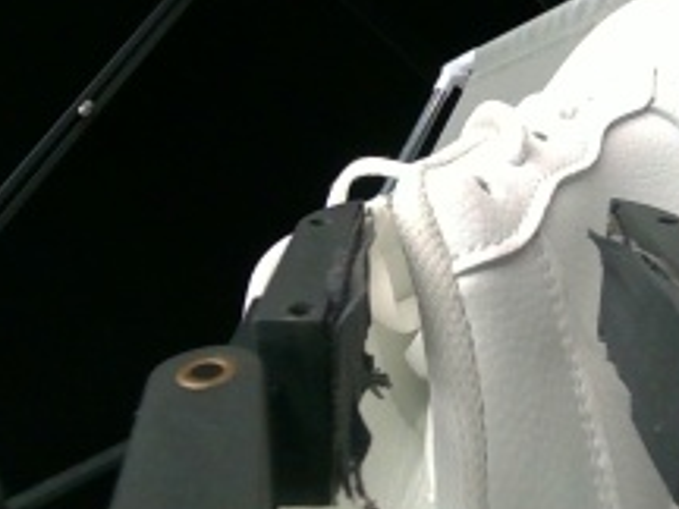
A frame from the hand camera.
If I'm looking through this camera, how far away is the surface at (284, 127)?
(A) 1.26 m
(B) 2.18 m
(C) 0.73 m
(A) 1.26 m
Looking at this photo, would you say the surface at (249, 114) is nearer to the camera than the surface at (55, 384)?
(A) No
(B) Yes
(A) No
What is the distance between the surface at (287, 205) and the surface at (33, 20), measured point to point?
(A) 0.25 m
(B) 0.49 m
(B) 0.49 m
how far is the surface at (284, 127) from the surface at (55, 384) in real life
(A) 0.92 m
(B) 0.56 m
(B) 0.56 m
